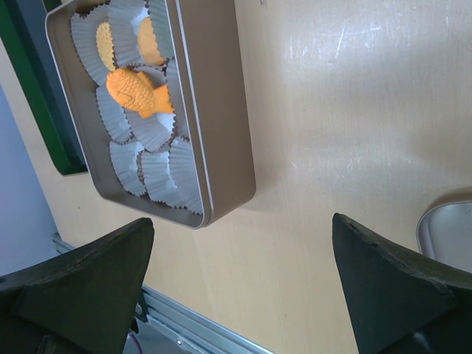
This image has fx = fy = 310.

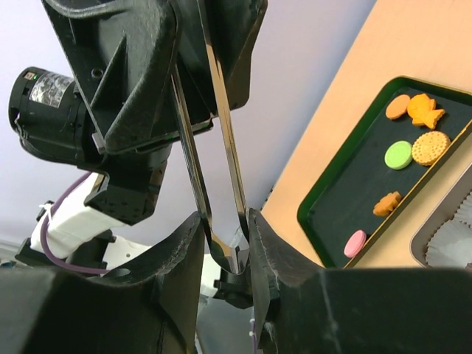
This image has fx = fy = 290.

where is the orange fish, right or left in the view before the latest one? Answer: Left
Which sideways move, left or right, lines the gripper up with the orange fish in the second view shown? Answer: Right
